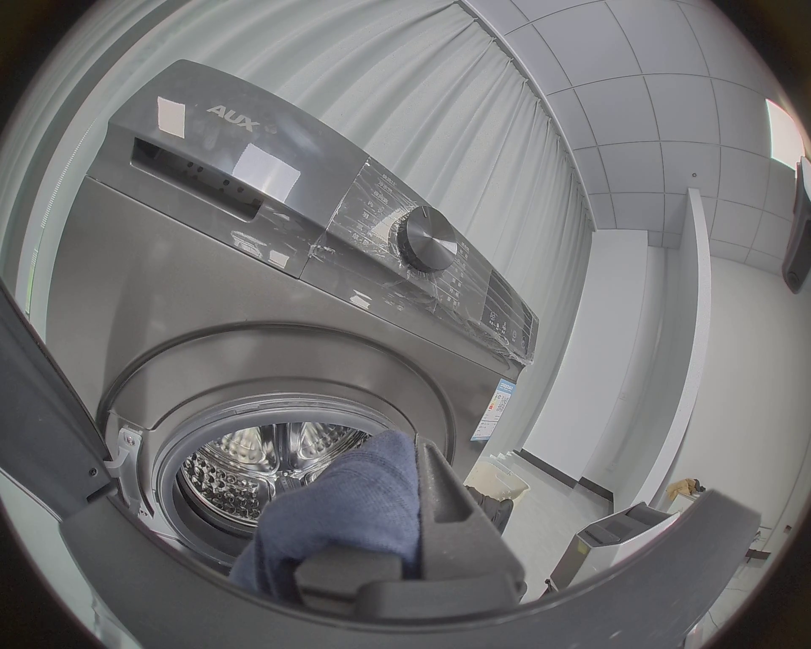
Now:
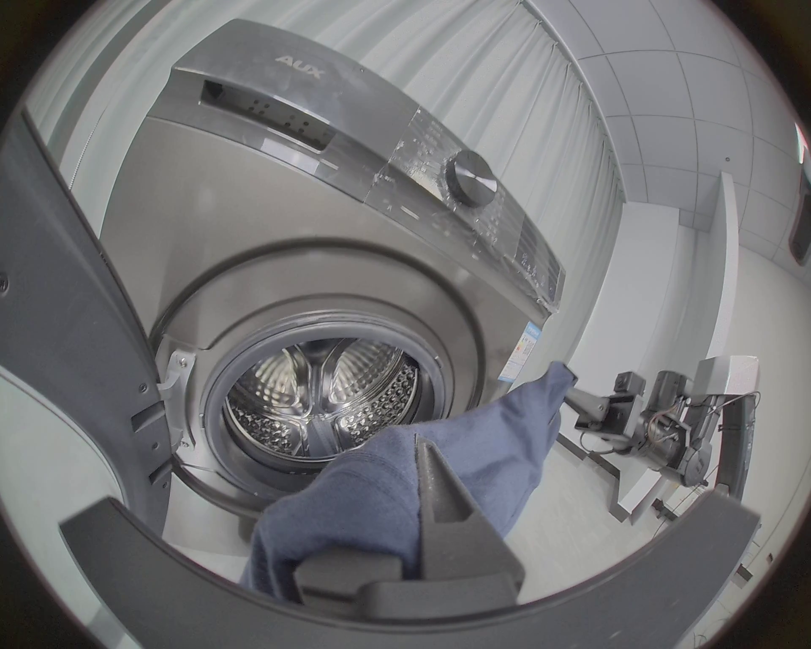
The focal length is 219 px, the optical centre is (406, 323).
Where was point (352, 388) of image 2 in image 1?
[321, 444]
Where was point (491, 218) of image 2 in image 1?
[453, 280]
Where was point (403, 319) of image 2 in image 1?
[357, 397]
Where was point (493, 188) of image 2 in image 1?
[453, 249]
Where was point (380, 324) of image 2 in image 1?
[330, 406]
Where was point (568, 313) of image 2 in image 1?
[545, 345]
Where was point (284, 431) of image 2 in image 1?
[251, 489]
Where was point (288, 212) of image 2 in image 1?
[216, 293]
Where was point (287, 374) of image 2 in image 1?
[252, 431]
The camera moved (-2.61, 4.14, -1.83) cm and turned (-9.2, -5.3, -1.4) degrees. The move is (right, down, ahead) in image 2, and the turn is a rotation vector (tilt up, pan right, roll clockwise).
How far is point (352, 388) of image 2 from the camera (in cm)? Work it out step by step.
Same point in image 1: (321, 444)
Lens distortion: too large to triangulate
Estimated depth ≈ 57.8 cm
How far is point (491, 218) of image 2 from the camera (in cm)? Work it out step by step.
Same point in image 1: (453, 280)
Lens distortion: too large to triangulate
Estimated depth ≈ 22.1 cm
